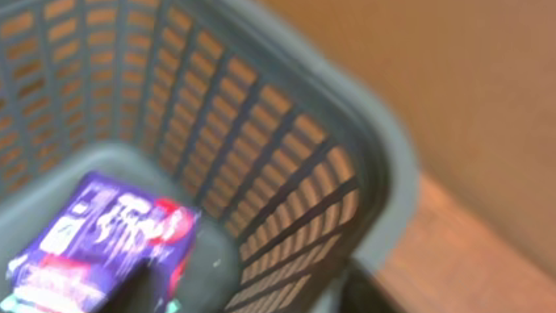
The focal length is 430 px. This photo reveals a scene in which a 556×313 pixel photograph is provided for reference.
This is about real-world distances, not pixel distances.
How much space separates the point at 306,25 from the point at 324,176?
0.422 metres

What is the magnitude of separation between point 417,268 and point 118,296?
56.3 cm

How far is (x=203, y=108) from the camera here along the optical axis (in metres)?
0.388

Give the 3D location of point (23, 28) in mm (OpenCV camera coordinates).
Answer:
(-183, -92, 286)

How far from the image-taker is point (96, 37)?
350 mm

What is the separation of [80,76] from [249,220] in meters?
0.216

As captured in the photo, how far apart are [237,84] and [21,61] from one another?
16.7 centimetres

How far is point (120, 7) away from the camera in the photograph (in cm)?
33.6

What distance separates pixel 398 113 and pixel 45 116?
498mm

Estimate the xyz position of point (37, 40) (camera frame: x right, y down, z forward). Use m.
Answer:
(-0.184, -0.088, 0.305)

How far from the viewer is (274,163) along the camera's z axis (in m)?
0.370

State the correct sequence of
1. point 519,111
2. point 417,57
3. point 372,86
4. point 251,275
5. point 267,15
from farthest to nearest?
point 372,86 → point 417,57 → point 519,111 → point 251,275 → point 267,15

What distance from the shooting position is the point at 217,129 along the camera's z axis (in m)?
0.393

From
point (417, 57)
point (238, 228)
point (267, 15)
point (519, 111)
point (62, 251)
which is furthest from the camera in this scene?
point (417, 57)

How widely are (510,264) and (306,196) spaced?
43.3cm

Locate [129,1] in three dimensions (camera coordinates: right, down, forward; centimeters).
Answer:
(-12.2, -12.7, 33.4)

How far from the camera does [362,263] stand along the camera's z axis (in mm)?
244

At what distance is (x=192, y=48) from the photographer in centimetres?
34.6

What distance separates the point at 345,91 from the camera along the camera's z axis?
0.293 meters

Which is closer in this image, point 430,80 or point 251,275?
point 251,275

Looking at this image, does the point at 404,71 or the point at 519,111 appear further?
the point at 404,71

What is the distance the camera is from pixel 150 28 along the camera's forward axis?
355mm

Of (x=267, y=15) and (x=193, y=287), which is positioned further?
(x=193, y=287)
